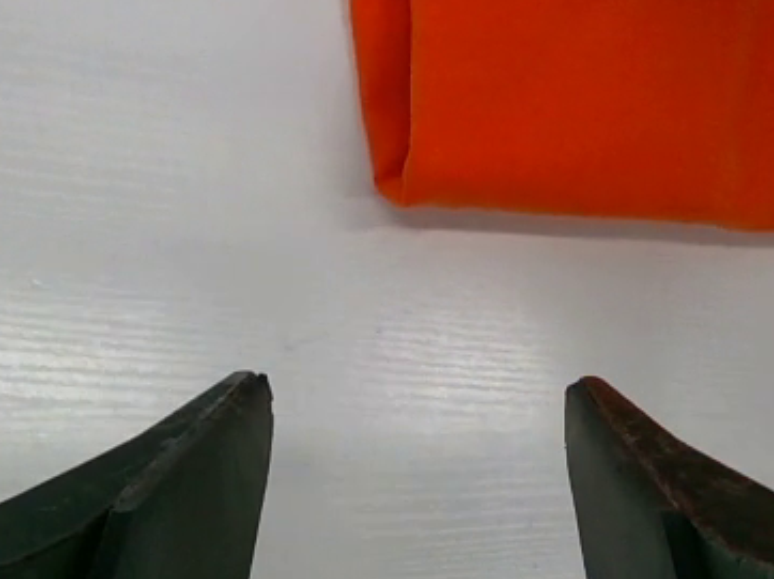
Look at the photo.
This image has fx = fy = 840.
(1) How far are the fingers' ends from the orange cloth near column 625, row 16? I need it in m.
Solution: 0.169 m
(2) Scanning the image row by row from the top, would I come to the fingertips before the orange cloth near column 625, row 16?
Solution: no
